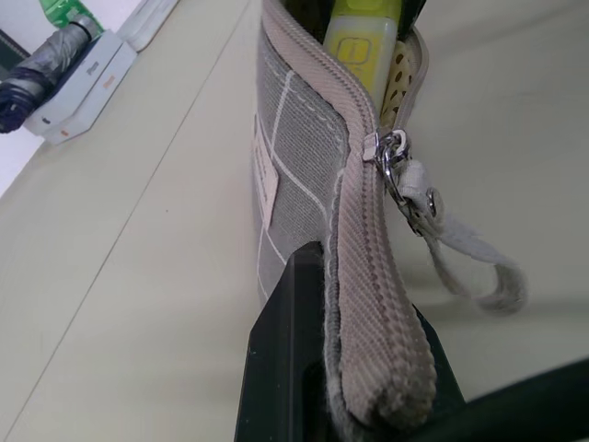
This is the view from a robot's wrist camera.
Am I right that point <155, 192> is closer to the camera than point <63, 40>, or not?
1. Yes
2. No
1
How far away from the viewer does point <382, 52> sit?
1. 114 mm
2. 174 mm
1
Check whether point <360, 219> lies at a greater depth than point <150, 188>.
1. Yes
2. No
2
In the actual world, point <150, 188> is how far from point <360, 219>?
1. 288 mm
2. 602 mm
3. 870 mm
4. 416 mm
1
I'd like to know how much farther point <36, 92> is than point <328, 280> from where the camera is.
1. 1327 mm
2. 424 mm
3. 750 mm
2
